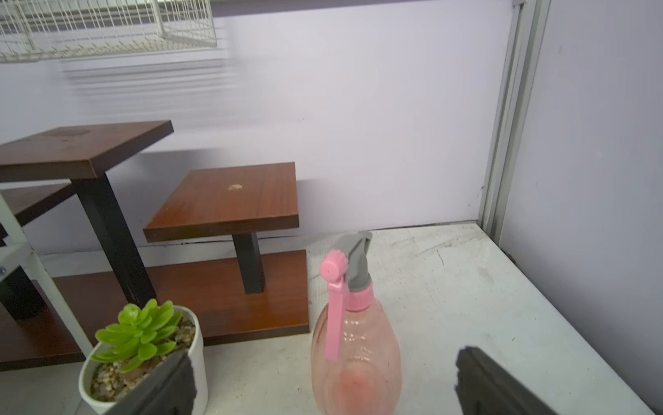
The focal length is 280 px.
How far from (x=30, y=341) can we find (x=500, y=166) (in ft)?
2.366

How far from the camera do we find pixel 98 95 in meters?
0.423

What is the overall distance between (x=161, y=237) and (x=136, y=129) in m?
0.138

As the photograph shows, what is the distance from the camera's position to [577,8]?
343mm

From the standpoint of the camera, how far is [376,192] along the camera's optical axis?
51.5 centimetres

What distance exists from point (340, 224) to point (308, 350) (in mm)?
248

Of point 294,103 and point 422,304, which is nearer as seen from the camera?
point 422,304

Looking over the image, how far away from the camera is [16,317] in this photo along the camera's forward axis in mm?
366

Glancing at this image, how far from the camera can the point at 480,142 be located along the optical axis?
19.19 inches

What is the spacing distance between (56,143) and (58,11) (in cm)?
22.5

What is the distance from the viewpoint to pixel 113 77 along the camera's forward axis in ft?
1.361

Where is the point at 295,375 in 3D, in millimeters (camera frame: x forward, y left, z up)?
(306, 41, -173)

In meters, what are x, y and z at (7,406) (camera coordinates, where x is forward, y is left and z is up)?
(0.287, 0.350, -0.200)

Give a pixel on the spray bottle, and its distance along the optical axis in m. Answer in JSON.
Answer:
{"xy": [353, 371], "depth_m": 0.227}

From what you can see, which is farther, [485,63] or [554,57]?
[485,63]

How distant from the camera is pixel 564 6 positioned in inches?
14.13

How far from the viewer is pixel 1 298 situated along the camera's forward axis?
0.358m

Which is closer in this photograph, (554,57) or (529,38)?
(554,57)
